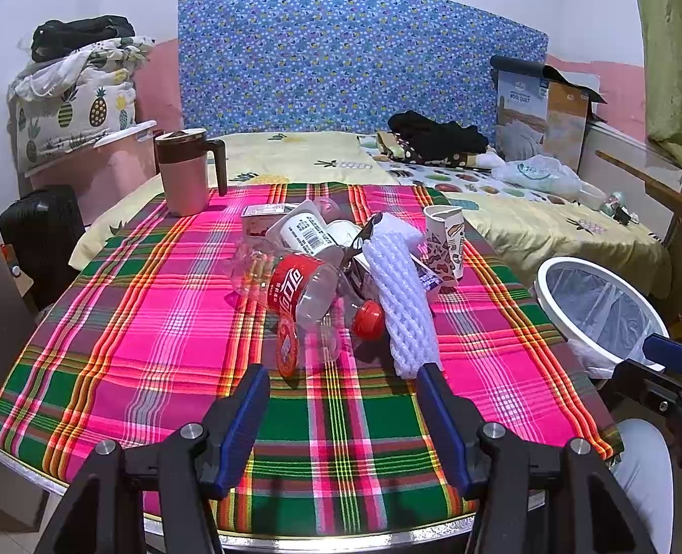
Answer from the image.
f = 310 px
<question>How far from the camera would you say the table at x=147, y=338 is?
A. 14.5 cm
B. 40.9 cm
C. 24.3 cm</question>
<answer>C</answer>
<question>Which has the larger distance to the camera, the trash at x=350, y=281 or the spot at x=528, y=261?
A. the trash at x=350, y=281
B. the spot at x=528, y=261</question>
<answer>B</answer>
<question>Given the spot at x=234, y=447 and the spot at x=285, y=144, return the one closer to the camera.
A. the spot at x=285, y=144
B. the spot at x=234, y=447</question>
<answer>B</answer>
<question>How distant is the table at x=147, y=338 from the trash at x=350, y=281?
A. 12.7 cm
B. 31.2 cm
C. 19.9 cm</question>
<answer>C</answer>
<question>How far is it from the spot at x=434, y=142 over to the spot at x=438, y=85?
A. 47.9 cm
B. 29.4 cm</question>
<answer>A</answer>
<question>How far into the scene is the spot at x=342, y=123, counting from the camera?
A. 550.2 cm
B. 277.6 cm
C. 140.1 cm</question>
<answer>C</answer>
